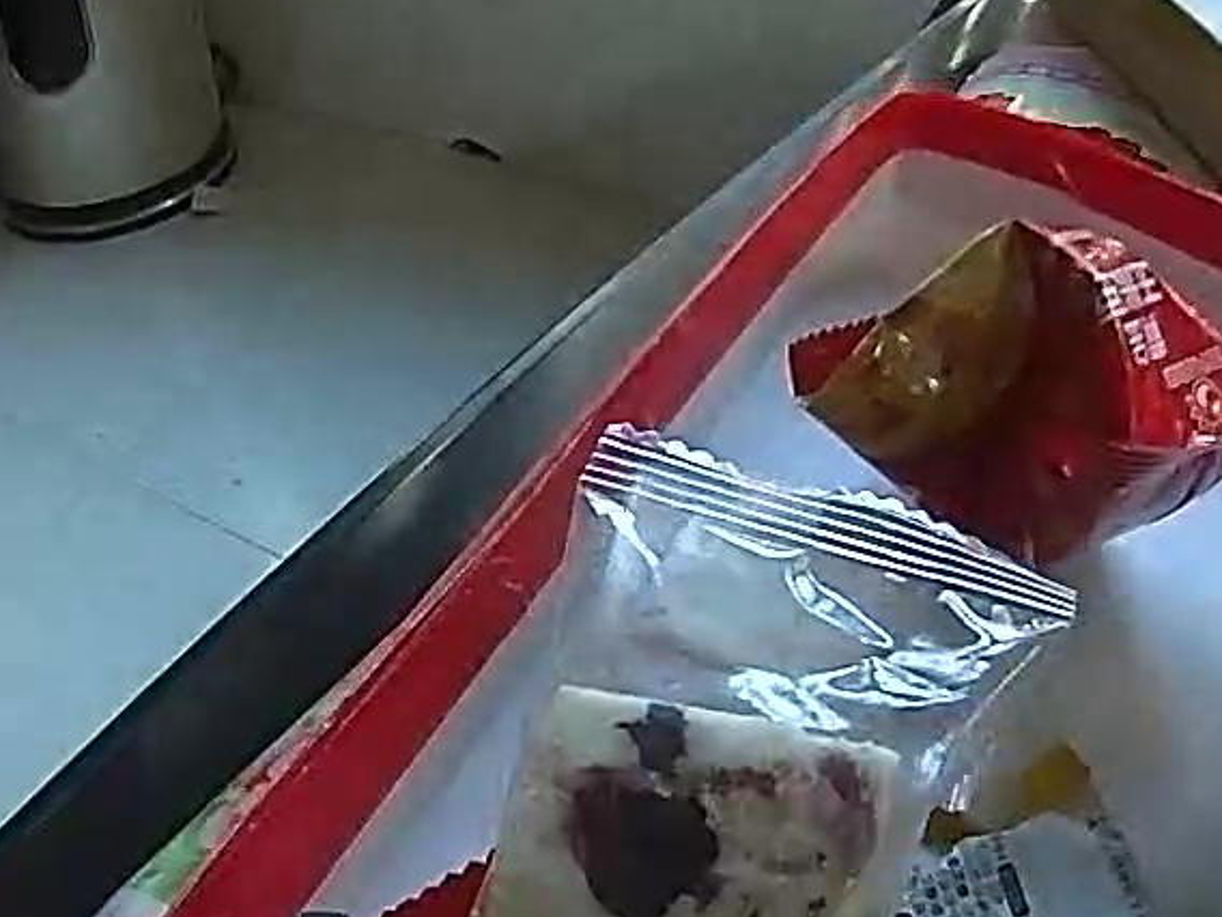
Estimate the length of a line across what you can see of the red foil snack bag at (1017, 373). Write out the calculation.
Actual size ≈ 5.0 cm
Opposite edges: (951, 259), (1111, 534)
Size in the image = sqrt((1111 - 951)^2 + (534 - 259)^2) = 318 px
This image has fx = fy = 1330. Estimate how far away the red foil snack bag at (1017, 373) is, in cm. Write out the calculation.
Distance = focal length * actual size / size in the image = 1330 * 5.0 / 318 = 20.9 cm
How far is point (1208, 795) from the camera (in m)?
0.196
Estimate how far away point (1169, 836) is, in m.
0.191
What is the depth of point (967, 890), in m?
0.172
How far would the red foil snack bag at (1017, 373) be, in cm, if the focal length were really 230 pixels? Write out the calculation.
Distance = focal length * actual size / size in the image = 230 * 5.0 / 318 = 3.6 cm
